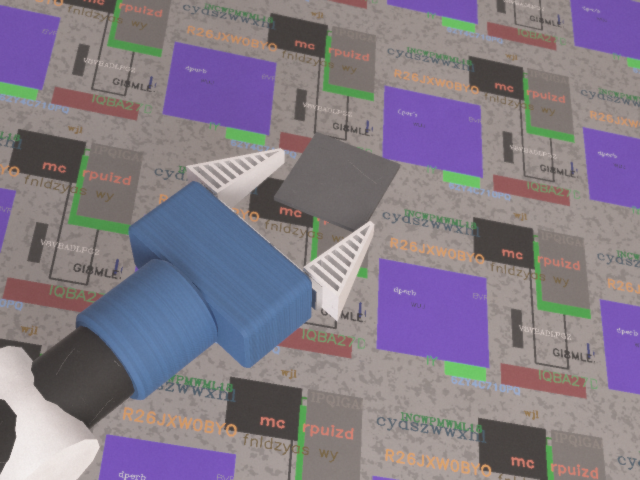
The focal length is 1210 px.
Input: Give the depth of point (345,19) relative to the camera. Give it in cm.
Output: 115.7 cm
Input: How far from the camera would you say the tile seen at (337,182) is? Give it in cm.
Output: 82.4 cm
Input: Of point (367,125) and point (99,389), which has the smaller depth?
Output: point (99,389)
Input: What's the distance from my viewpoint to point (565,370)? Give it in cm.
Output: 98.5 cm
